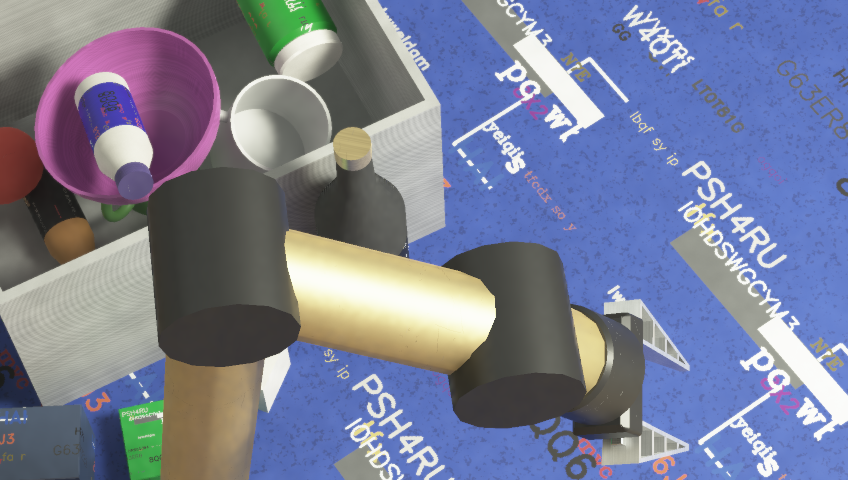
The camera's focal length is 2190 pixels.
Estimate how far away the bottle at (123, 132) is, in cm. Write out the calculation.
Actual span ≈ 4.6 cm
Edge pixels: (91, 145), (143, 126)
Span in the image = √((143 - 91)² + (145 - 126)²) = 55 px
Depth = focal length × actual span / span in the image = 2190 × 4.6 / 55 = 183.2 cm
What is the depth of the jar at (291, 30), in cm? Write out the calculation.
Actual span ≈ 6.6 cm
Edge pixels: (261, 46), (327, 11)
Span in the image = √((327 - 261)² + (46 - 11)²) = 75 px
Depth = focal length × actual span / span in the image = 2190 × 6.6 / 75 = 192.7 cm
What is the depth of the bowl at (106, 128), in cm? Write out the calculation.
Actual span ≈ 16.6 cm
Edge pixels: (45, 167), (209, 64)
Span in the image = √((209 - 45)² + (167 - 64)²) = 194 px
Depth = focal length × actual span / span in the image = 2190 × 16.6 / 194 = 187.4 cm
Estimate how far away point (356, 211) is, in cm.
177.8
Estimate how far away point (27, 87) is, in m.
2.050
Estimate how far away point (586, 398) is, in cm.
140.6
